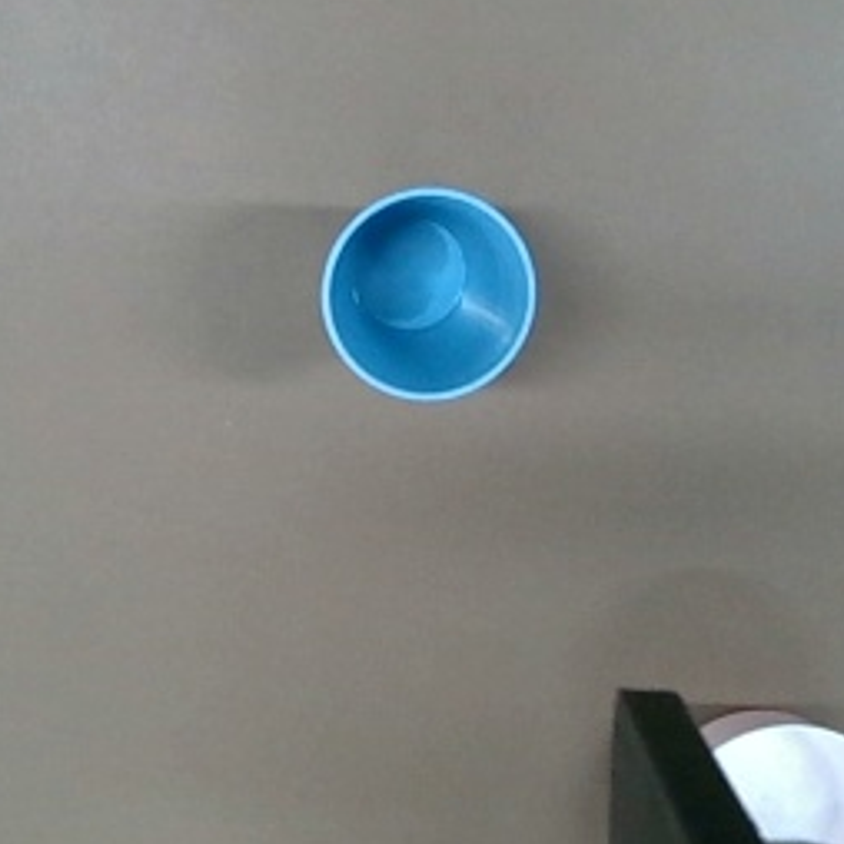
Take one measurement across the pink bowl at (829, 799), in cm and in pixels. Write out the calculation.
Physical size ≈ 5.8 cm
Edge pixels: (797, 842), (829, 730)
Size in the image = √((829 - 797)² + (842 - 730)²) = 116 px
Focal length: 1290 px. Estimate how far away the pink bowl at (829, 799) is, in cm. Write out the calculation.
Distance from the camera = focal length × physical size / size in the image = 1290 × 5.8 / 116 = 64.5 cm
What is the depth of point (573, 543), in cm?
61.8
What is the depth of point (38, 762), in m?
0.62
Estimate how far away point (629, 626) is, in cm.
62.1
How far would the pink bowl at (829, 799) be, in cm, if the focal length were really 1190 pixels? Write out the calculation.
Distance from the camera = focal length × physical size / size in the image = 1190 × 5.8 / 116 = 59.5 cm
